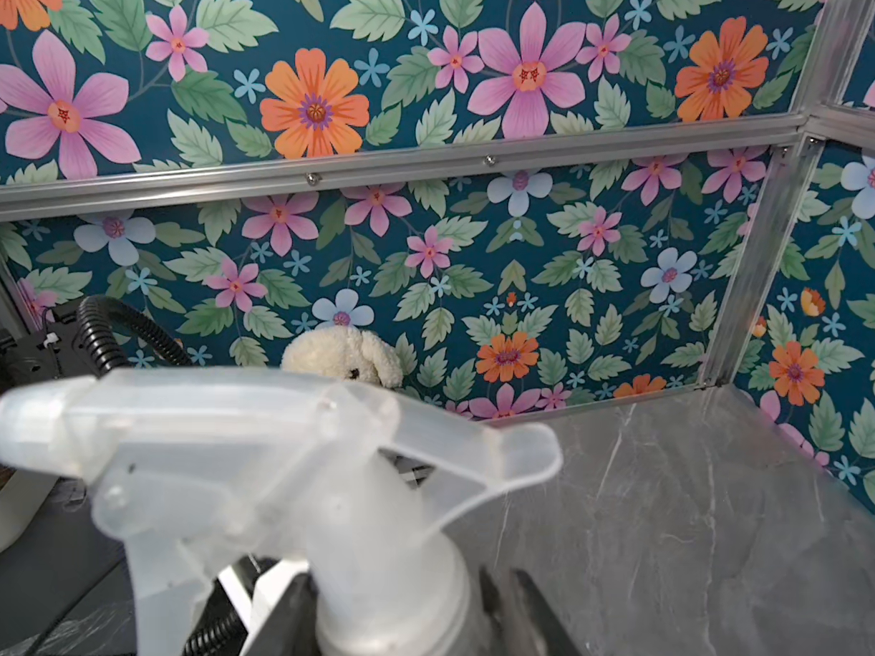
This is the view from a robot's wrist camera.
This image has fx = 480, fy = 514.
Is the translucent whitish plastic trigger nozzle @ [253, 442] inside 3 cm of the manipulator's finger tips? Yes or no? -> No
